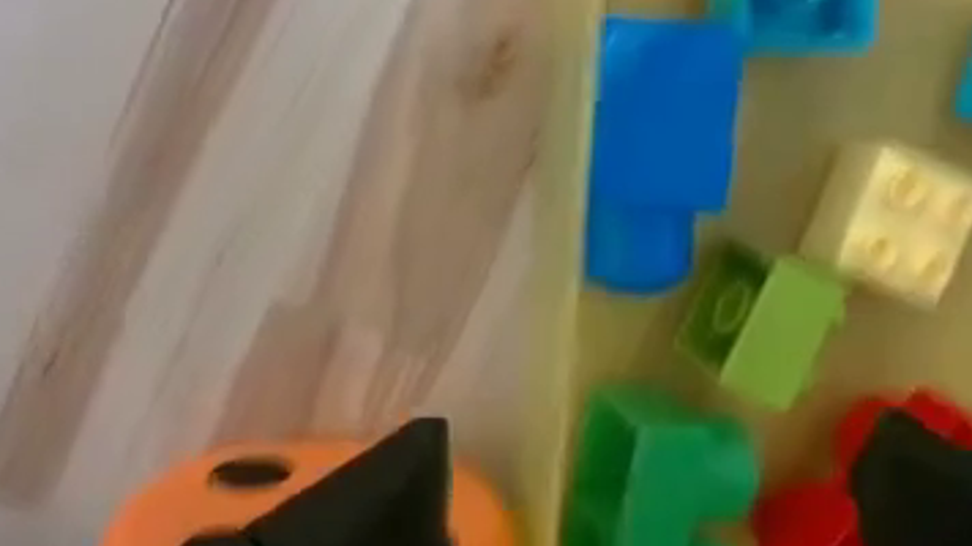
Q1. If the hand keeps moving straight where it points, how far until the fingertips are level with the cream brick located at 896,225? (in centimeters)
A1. The cream brick located at 896,225: 10.9 cm.

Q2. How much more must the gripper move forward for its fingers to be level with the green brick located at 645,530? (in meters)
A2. Estimated 0.079 m.

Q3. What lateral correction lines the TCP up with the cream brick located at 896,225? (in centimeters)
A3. Approximately 6.8 cm to the right.

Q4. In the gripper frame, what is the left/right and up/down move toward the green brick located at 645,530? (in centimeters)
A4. You'd move 0.7 cm to the right and 6.7 cm down.

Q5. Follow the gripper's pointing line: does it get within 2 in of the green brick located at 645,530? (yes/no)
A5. No.

